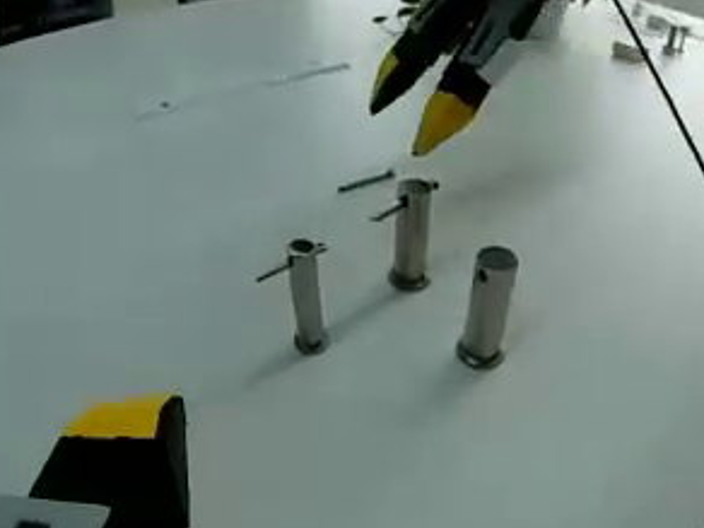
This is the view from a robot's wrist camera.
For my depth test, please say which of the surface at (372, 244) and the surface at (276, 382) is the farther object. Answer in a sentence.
Of the surface at (372, 244) and the surface at (276, 382), the camera is farther from the surface at (372, 244).
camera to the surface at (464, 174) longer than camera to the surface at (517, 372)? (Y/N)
Y
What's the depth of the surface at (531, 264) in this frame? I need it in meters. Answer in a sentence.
The estimated depth of the surface at (531, 264) from the camera is 0.321 m.
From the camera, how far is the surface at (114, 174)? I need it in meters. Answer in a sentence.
The z-distance from the camera to the surface at (114, 174) is 0.408 m.
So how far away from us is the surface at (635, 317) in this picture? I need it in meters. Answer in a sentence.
The estimated depth of the surface at (635, 317) from the camera is 0.278 m.
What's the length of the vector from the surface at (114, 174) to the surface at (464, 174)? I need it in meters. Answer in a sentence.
Going straight from the surface at (114, 174) to the surface at (464, 174) covers 0.304 m.
